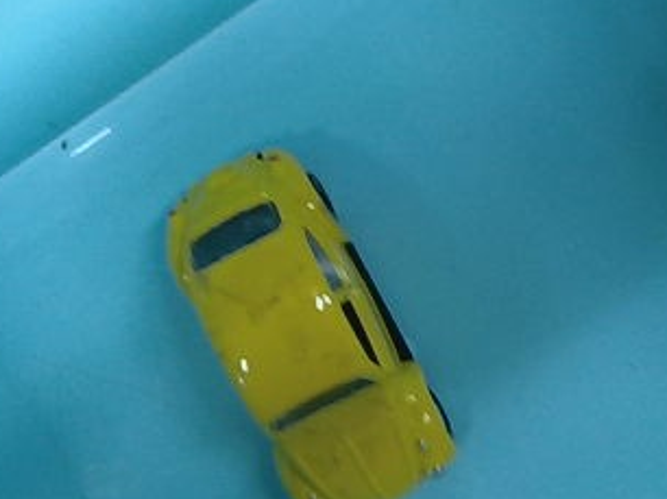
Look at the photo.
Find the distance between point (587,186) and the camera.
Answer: around 28.4 cm
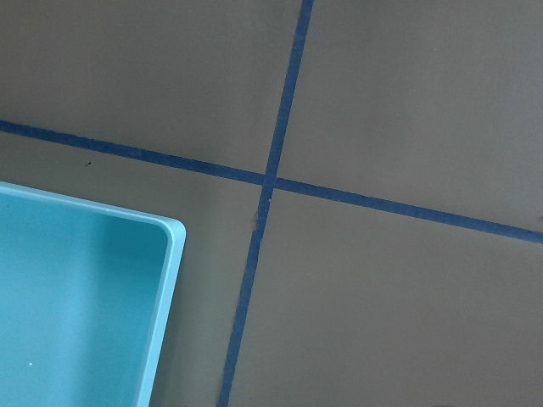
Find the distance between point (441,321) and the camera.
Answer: around 36.7 cm
